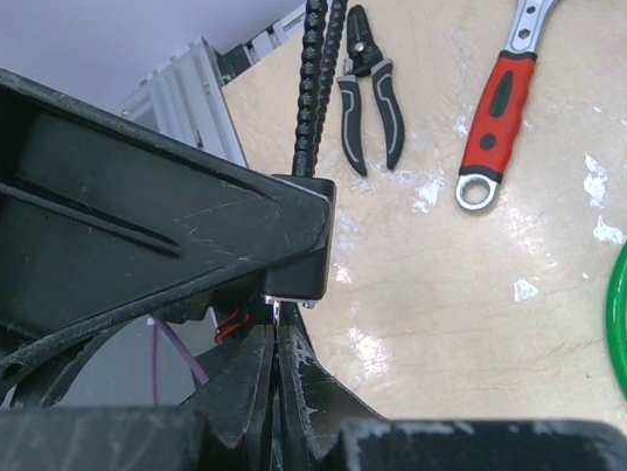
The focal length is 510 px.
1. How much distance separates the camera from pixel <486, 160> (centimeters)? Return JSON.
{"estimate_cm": 40.9}
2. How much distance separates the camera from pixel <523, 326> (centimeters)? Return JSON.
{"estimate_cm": 38.4}
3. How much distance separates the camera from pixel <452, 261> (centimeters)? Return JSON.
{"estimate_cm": 41.8}
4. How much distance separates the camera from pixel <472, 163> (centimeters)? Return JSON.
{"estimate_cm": 41.4}
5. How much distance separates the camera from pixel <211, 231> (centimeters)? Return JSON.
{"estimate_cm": 11.9}
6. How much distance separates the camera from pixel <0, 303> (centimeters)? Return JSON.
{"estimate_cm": 11.7}
